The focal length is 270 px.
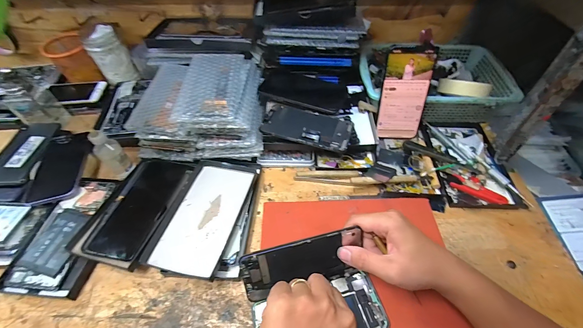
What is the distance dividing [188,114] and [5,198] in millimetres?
326

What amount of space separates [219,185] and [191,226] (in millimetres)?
74

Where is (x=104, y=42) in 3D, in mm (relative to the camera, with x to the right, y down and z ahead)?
(-365, -238, 534)

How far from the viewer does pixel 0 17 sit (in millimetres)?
258

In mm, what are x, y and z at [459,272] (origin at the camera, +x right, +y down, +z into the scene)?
(177, 114, 277)

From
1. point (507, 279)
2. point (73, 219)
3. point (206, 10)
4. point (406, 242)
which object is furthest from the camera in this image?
point (206, 10)

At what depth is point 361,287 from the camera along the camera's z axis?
0.329 metres

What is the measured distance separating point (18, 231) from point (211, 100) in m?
0.329

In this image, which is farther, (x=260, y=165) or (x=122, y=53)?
(x=122, y=53)

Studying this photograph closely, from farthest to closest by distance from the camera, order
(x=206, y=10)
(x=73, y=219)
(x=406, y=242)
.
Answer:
(x=206, y=10) → (x=73, y=219) → (x=406, y=242)

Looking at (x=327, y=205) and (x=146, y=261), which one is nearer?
(x=146, y=261)

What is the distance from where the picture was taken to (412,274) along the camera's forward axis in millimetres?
273

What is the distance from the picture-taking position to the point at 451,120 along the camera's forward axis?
1.657 ft

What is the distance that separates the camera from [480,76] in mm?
535

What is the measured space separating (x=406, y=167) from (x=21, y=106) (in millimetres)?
683

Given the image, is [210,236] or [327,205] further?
[327,205]

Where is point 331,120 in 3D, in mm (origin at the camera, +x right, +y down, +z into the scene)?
(67, -73, 445)

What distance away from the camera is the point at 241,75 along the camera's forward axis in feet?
1.484

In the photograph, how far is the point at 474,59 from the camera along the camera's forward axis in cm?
55.0

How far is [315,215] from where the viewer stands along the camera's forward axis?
40.4 centimetres

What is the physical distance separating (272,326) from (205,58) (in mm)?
426

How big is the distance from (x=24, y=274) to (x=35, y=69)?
511mm

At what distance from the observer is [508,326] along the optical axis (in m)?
0.252
